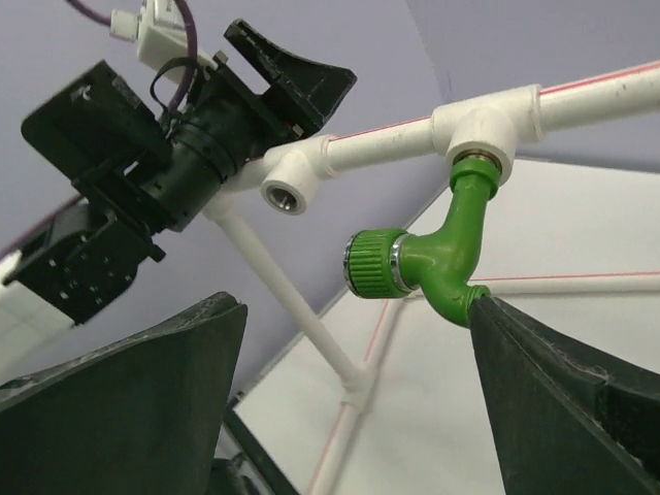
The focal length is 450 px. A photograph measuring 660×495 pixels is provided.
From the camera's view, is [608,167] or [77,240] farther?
[608,167]

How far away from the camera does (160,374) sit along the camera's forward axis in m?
0.091

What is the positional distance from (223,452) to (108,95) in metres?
0.548

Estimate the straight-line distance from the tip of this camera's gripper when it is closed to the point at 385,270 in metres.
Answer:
0.078

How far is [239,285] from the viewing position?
0.757 meters

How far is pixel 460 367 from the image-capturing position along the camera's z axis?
0.585m

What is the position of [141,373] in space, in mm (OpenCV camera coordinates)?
(-34, 23, 84)

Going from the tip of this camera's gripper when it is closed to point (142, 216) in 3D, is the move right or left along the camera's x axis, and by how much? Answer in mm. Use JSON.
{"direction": "left", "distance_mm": 142}

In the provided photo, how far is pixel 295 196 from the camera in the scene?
33.5 centimetres

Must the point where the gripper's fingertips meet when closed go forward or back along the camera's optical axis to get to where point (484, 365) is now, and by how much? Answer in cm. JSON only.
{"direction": "back", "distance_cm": 1.9}

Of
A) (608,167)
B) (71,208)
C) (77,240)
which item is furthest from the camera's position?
(608,167)

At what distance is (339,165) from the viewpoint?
0.330 m

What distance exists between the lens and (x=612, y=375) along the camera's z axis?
76mm

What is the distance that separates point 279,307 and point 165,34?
0.554 metres

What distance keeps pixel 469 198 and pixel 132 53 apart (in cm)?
52.6

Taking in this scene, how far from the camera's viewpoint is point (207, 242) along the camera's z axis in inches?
27.90

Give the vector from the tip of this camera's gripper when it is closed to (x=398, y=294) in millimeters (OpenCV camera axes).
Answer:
(27, 7, 79)

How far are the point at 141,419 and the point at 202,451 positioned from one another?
3.7cm

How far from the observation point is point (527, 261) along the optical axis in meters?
0.658

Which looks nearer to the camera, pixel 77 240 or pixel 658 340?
pixel 77 240

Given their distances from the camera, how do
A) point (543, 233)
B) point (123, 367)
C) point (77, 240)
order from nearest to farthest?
point (123, 367)
point (77, 240)
point (543, 233)

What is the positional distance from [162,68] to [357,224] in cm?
57.5

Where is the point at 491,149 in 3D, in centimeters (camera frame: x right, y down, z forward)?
(8.7, -5.3, 23.3)

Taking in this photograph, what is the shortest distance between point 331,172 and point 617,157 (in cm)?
62.5

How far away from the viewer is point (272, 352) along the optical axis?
2.705ft

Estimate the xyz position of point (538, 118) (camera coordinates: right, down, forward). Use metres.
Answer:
(0.116, -0.072, 0.239)

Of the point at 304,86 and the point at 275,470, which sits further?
the point at 275,470
